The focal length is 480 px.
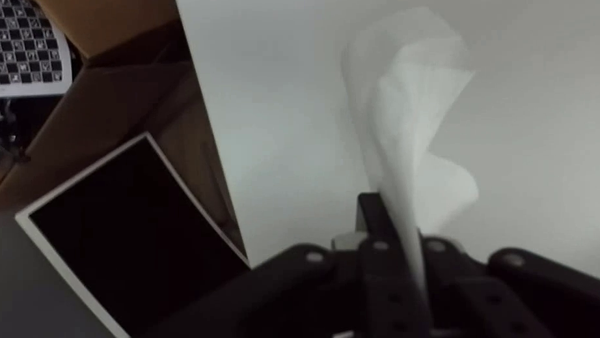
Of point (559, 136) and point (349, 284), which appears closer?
point (349, 284)

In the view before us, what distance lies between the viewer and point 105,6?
0.807 metres

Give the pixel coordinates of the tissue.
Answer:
(407, 99)

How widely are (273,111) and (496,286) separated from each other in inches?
12.80

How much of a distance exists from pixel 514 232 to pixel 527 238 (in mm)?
11

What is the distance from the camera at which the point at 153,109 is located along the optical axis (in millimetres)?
1284

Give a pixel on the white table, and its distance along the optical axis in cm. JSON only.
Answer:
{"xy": [580, 99], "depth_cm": 32.7}

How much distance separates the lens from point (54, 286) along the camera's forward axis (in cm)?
134.9

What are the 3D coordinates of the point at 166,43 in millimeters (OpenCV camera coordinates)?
(-277, -261, 994)

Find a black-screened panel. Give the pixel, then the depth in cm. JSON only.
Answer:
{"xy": [136, 236], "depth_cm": 122.3}

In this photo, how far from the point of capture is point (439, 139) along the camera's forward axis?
374 millimetres

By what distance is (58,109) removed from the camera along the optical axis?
2.676ft

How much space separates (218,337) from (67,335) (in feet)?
4.897

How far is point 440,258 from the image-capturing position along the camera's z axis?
4.82 inches

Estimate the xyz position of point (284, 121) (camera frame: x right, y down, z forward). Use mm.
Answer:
(-14, -41, 412)

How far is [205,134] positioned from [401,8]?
1.021m

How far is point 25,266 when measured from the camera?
1.295m

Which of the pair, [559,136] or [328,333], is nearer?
[328,333]

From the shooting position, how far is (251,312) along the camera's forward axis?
0.322 feet

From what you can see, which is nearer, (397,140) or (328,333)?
(328,333)
